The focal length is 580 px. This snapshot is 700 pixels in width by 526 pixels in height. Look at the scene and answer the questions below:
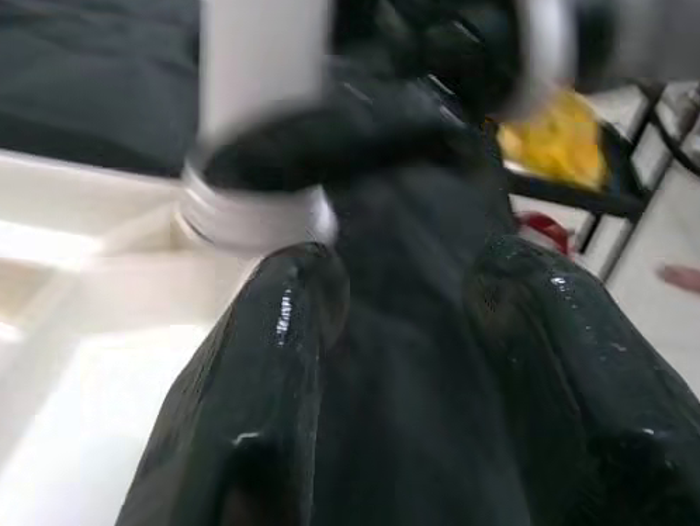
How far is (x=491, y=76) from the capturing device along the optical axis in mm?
170

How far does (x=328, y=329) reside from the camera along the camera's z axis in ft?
0.300

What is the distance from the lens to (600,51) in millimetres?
187

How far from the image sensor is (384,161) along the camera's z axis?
16.9 centimetres

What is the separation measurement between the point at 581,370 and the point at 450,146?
0.117 meters

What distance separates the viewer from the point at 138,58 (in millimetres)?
409

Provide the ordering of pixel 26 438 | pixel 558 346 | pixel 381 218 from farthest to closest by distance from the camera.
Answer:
pixel 381 218 → pixel 26 438 → pixel 558 346

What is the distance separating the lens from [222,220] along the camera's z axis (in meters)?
0.188

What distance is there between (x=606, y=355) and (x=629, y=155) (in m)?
0.995

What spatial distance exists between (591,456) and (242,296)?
47 millimetres

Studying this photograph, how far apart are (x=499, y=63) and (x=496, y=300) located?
10.7 cm

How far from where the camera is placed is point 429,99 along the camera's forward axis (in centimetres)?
16.9

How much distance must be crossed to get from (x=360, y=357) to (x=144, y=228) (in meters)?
0.091

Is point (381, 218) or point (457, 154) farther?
point (381, 218)

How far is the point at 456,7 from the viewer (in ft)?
0.523

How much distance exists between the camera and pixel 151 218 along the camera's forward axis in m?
0.201

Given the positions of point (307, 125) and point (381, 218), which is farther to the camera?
point (381, 218)

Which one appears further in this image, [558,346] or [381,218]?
[381,218]

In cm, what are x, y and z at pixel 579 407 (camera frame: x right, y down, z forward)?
(2.4, 1.5, 6.1)

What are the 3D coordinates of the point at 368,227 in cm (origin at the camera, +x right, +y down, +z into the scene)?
(0.9, -1.7, 27.8)

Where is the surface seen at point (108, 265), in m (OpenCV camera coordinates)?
(-0.082, 0.001, 0.194)

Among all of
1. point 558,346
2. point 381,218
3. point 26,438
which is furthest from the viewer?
point 381,218

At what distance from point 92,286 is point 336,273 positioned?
0.128 metres
